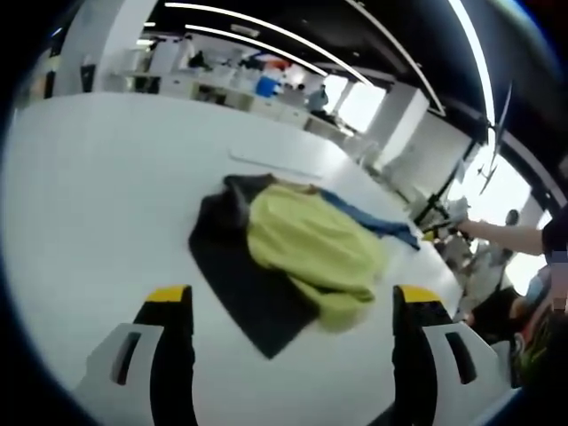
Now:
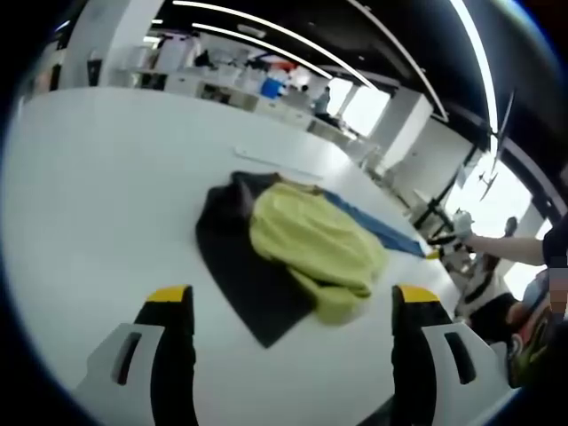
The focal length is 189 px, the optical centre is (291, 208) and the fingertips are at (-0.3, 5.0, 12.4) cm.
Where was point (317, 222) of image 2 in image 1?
[315, 224]
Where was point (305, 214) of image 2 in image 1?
[302, 216]
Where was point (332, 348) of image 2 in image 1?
[336, 355]
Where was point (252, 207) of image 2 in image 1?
[248, 212]
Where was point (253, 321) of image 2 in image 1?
[253, 331]
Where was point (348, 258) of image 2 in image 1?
[349, 262]
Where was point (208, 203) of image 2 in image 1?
[202, 212]
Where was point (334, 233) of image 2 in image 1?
[333, 236]
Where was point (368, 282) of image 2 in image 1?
[371, 286]
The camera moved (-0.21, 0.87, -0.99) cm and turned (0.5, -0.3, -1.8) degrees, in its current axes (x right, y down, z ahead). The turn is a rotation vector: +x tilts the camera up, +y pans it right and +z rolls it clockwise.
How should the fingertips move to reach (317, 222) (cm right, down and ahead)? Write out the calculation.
In image 1: (315, 224)
Lens distortion: small
Corrected for the turn = (315, 224) rotated by (-0.5, 0.3, 1.8) degrees = (315, 226)
Parallax in y = 226 - 222 = 4 px, too small to triangulate
Estimated depth ≈ 35.6 cm
Right of the camera = (x - centre x) × depth / focal length = (317 - 291) × 35.6 / 189 = 4.9 cm
Down from the camera = (y - centre y) × depth / focal length = (222 - 208) × 35.6 / 189 = 2.6 cm
From the fingertips = (right, down, depth) - fingertips = (4.9, 2.6, 35.6) - (-0.3, 5.0, 12.4) = (5.2, -2.4, 23.2) cm
Between the fingers? no
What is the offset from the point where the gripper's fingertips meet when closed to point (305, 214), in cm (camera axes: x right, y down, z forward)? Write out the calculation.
In image 1: (302, 216)
Lens distortion: small
Corrected for the turn = (302, 216) rotated by (-0.5, 0.3, 1.8) degrees = (303, 218)
Parallax in y = 218 - 214 = 4 px, too small to triangulate
Estimated depth ≈ 36.6 cm
Right of the camera ≈ 2.8 cm
Down from the camera ≈ 1.0 cm
From the fingertips = (right, down, depth) - fingertips = (2.8, 1.0, 36.6) - (-0.3, 5.0, 12.4) = (3.1, -4.0, 24.2) cm
Between the fingers? no
